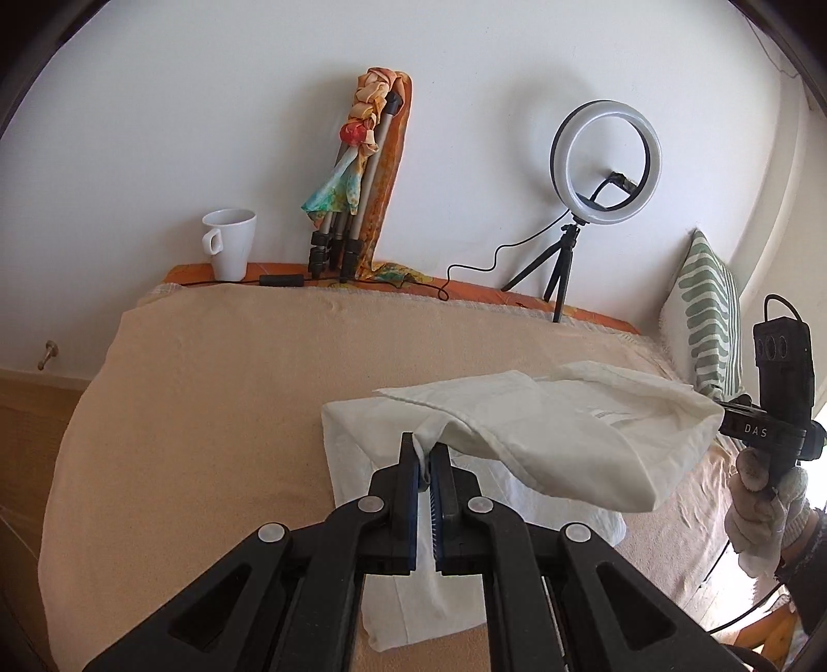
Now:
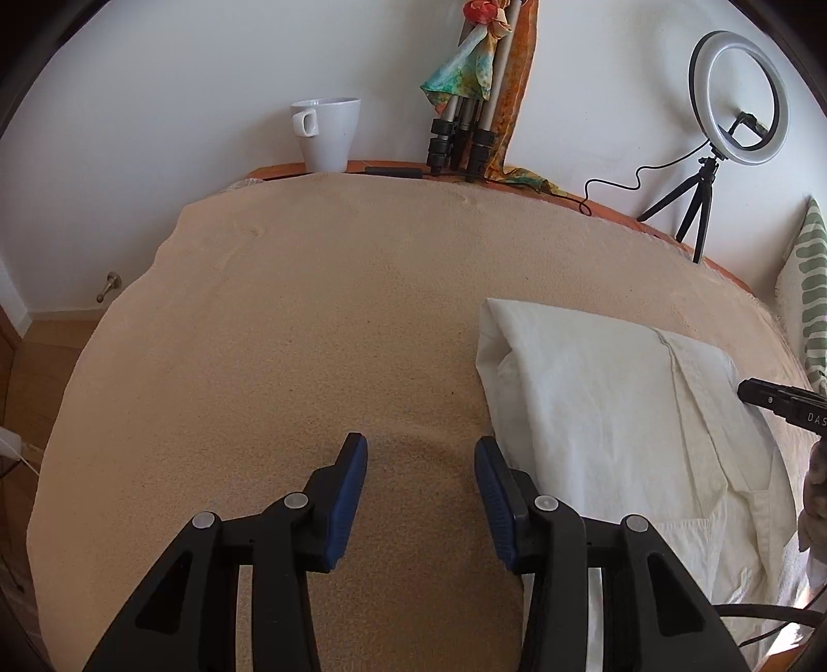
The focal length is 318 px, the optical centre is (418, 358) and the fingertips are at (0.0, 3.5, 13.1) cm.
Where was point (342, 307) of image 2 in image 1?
[241, 409]
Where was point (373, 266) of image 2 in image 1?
[261, 377]
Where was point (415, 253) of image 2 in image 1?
[289, 365]
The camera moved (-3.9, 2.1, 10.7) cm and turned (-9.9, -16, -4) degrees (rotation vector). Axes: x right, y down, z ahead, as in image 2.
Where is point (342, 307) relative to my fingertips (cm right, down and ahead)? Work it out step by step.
Same point in image 1: (241, 409)
Lens distortion: too large to triangulate
Estimated depth ≈ 18.1 cm
Right of the camera = (x - centre x) × depth / focal length = (342 - 418) × 18.1 / 318 = -4.3 cm
Down from the camera = (y - centre y) × depth / focal length = (307 - 358) × 18.1 / 318 = -2.9 cm
Offset = (right, down, depth) - fingertips = (-4.3, -2.9, 18.1) - (0.0, 3.5, 13.1) = (-4.3, -6.4, 5.0) cm
Between the fingers? no
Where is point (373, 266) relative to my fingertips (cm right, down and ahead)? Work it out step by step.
Same point in image 1: (261, 377)
Lens distortion: too large to triangulate
Estimated depth ≈ 20.8 cm
Right of the camera ≈ -3.0 cm
Down from the camera ≈ -6.2 cm
Offset = (right, down, depth) - fingertips = (-3.0, -6.2, 20.8) - (0.0, 3.5, 13.1) = (-3.0, -9.7, 7.7) cm
Between the fingers? no
